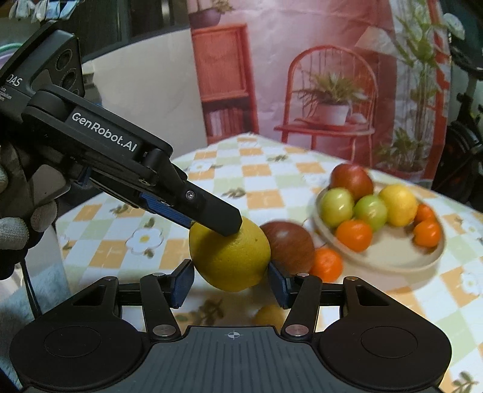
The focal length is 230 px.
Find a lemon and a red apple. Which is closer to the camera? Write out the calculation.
Lemon: at (234, 262), depth ≈ 13.2 cm
Red apple: at (349, 176), depth ≈ 27.1 cm
Depths: 13.2 < 27.1
Answer: lemon
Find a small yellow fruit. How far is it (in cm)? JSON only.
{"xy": [270, 314], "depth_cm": 17.3}
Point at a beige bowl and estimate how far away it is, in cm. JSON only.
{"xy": [391, 251], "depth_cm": 22.2}
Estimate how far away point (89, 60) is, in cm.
93.6
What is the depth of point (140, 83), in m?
1.028
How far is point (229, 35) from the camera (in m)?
0.651
